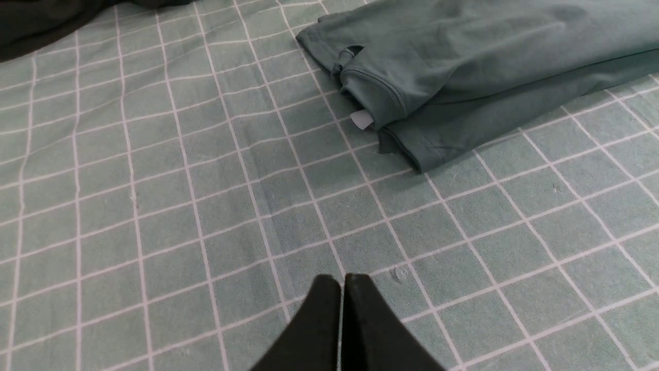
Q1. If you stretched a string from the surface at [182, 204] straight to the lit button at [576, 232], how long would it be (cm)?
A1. Not in this picture

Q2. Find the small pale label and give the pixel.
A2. [362, 119]

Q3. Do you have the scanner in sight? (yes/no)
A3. No

